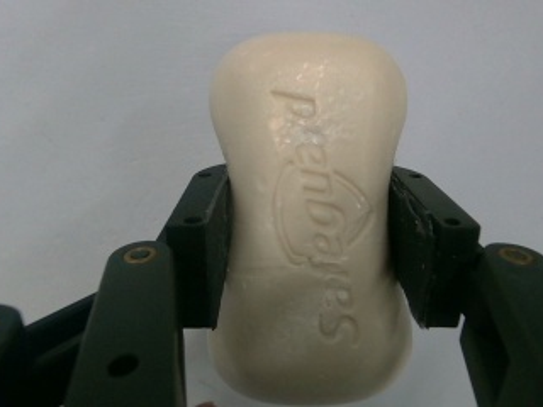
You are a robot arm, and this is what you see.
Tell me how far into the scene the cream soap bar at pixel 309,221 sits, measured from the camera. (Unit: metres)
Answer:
about 0.077 m
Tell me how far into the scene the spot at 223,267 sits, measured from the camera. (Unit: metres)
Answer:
about 0.084 m
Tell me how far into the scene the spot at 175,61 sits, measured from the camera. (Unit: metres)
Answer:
about 0.148 m
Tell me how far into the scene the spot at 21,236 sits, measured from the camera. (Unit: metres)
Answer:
about 0.134 m
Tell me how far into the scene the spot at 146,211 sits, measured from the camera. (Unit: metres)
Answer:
about 0.139 m
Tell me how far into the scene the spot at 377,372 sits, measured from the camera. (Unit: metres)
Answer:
about 0.079 m
